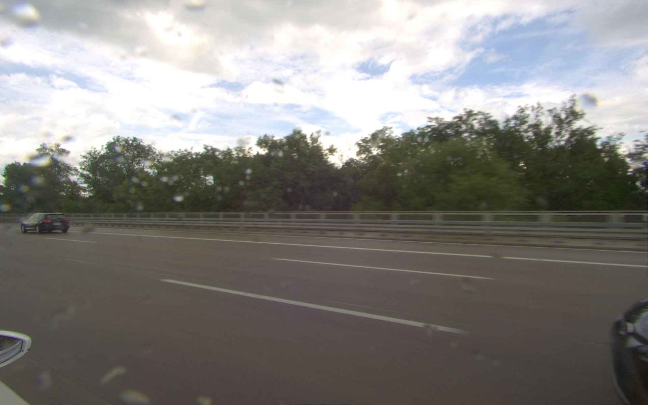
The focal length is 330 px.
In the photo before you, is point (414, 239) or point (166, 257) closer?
point (166, 257)

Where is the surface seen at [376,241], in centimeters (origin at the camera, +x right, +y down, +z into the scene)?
(255, 154, 1608)

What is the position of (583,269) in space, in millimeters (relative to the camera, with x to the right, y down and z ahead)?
(6745, 1519, 8637)

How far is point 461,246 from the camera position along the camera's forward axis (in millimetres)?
13927

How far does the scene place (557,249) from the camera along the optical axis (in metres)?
13.0

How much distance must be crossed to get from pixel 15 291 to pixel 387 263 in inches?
331

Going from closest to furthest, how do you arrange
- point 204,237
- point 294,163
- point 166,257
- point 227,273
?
point 227,273 < point 166,257 < point 204,237 < point 294,163

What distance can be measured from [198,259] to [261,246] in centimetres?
383

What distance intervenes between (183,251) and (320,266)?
20.2 feet

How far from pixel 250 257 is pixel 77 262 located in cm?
499

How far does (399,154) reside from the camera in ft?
124

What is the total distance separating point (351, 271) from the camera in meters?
8.34

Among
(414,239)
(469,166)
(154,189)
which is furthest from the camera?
(154,189)

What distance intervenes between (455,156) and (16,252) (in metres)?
24.6

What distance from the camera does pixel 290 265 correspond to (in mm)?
9254

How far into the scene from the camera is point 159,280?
7.24 metres

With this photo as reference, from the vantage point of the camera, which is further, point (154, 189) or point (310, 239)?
point (154, 189)

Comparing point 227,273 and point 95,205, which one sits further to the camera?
point 95,205

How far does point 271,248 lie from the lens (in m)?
13.5

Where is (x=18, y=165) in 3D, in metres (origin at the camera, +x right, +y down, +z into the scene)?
(-56.18, -7.69, 60.89)

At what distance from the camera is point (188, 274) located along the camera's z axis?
793cm

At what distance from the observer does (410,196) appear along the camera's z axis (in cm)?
3369

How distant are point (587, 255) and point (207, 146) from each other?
1295 inches
